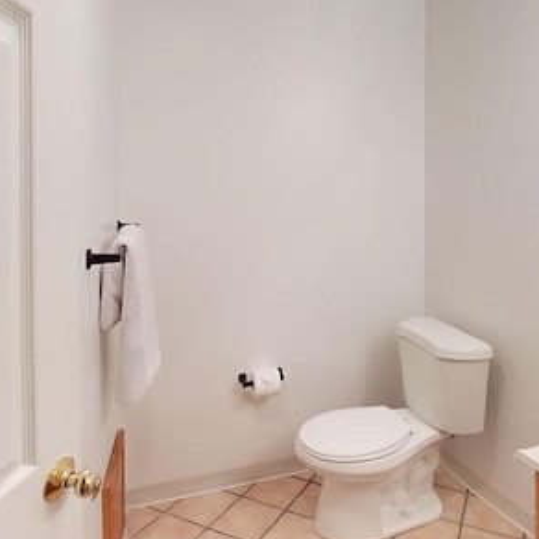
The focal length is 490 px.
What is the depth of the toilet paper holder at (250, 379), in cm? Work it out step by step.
Endpoints: (238, 381), (285, 374)
Actual size ≈ 21.2 cm
Size in the image = √((285 − 238)² + (381 − 374)²) = 48 px
Distance from the camera = focal length × actual size ÷ size in the image = 490 × 21.2 ÷ 48 = 216.4 cm
